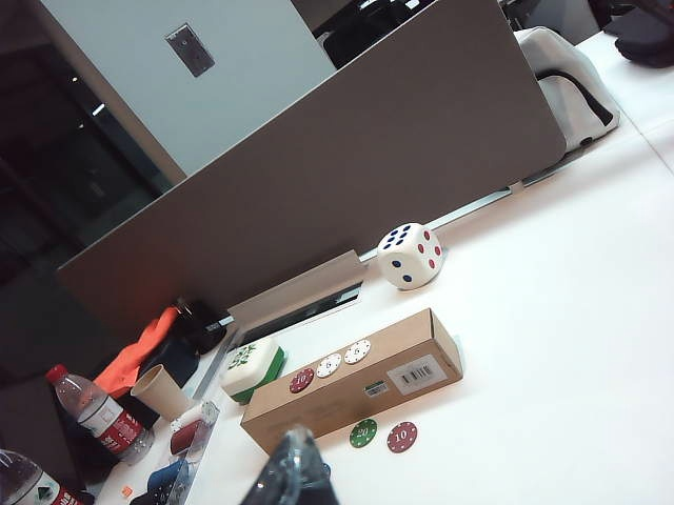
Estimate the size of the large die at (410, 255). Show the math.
Physical span ≈ 10.4 cm
Edges: (400, 226), (420, 285)
Span in the image = √((420 - 400)² + (285 - 226)²) = 62 px
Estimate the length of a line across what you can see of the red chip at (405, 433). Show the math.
Physical span ≈ 3.8 cm
Edges: (389, 447), (415, 426)
Span in the image = √((415 - 389)² + (447 - 426)²) = 33 px
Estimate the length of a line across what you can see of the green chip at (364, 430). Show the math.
Physical span ≈ 3.9 cm
Edges: (351, 445), (374, 421)
Span in the image = √((374 - 351)² + (445 - 421)²) = 33 px
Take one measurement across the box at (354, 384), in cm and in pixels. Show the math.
Physical span ≈ 29.6 cm
Edges: (249, 432), (452, 340)
Span in the image = √((452 - 249)² + (432 - 340)²) = 223 px
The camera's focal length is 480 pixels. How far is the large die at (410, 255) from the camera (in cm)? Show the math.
Distance = focal length × physical span / span in the image = 480 × 10.4 / 62 = 80.5 cm
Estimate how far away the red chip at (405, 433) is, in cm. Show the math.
Distance = focal length × physical span / span in the image = 480 × 3.8 / 33 = 55.3 cm
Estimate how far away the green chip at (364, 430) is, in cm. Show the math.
Distance = focal length × physical span / span in the image = 480 × 3.9 / 33 = 56.7 cm
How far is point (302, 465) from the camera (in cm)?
8.4
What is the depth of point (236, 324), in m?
1.148
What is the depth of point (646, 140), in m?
0.730
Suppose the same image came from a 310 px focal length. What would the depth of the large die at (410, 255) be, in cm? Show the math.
Distance = focal length × physical span / span in the image = 310 × 10.4 / 62 = 52.0 cm
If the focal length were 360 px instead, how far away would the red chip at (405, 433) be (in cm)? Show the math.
Distance = focal length × physical span / span in the image = 360 × 3.8 / 33 = 41.5 cm
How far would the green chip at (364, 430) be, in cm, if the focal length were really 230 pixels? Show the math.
Distance = focal length × physical span / span in the image = 230 × 3.9 / 33 = 27.2 cm
